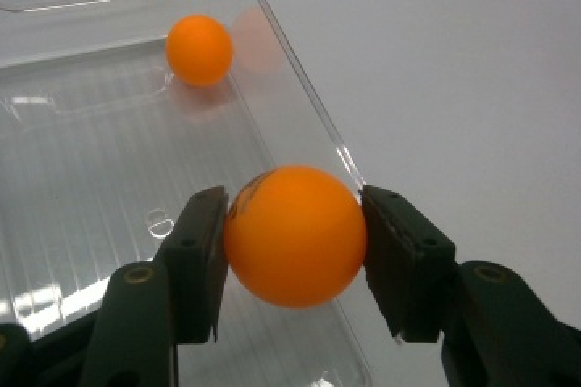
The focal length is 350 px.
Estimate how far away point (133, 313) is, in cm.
6.0
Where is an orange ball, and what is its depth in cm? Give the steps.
Location: (292, 236)
Edge pixels: (241, 279), (352, 196)
Size in pixels = √((352 - 241)² + (279 - 196)²) = 139 px
Actual size ≈ 3.5 cm
Depth = focal length × actual size / size in pixels = 350 × 3.5 / 139 = 8.8 cm
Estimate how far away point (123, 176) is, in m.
0.199
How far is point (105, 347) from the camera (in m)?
0.053
